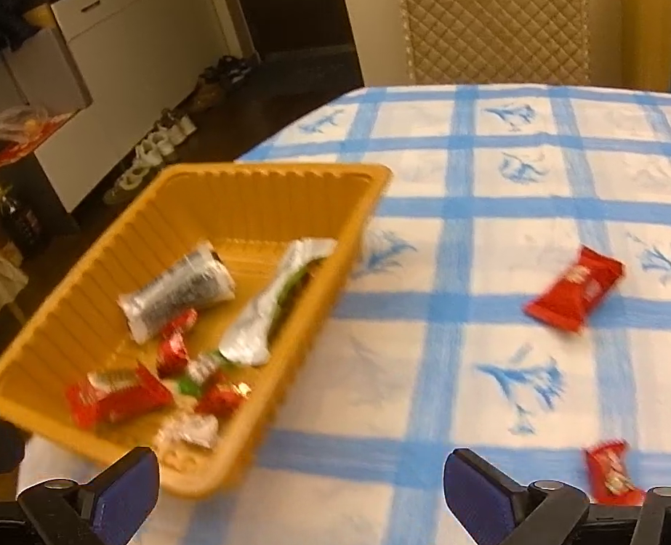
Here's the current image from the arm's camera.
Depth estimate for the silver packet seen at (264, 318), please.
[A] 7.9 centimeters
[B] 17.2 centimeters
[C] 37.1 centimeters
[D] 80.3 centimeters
[C]
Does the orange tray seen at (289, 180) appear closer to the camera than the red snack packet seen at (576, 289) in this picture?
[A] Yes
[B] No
[B]
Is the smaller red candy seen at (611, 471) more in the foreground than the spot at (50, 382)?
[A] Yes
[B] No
[A]
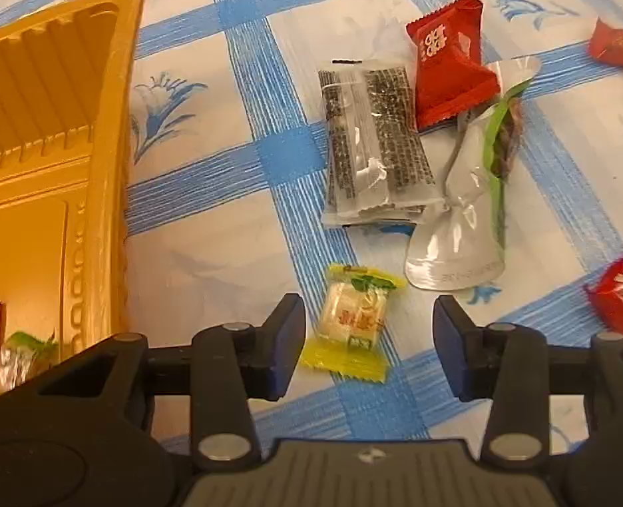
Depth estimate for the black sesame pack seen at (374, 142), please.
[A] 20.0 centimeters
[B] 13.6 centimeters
[A]
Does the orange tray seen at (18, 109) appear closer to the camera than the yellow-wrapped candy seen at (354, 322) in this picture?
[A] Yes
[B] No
[B]
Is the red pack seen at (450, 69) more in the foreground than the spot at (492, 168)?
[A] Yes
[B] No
[B]
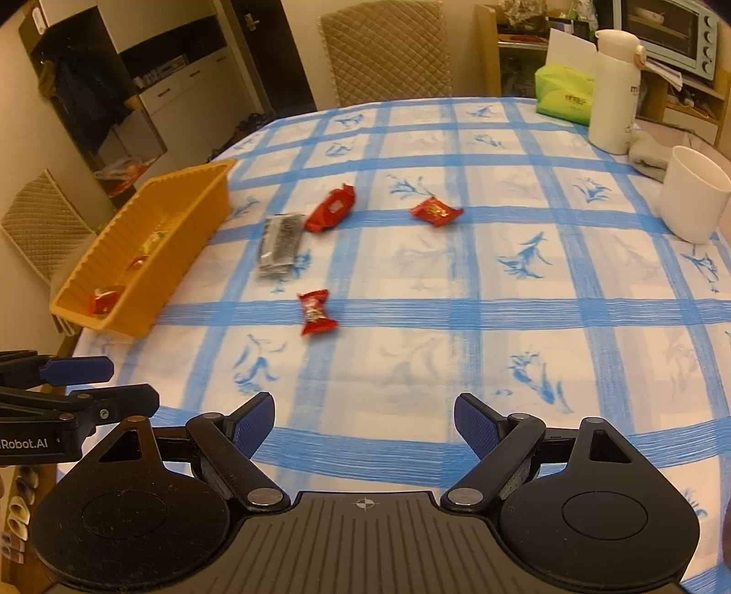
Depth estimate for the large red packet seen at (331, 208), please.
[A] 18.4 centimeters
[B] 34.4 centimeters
[B]
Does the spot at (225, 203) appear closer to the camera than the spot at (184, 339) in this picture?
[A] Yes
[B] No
[B]
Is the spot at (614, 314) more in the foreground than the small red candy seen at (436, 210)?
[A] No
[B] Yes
[B]
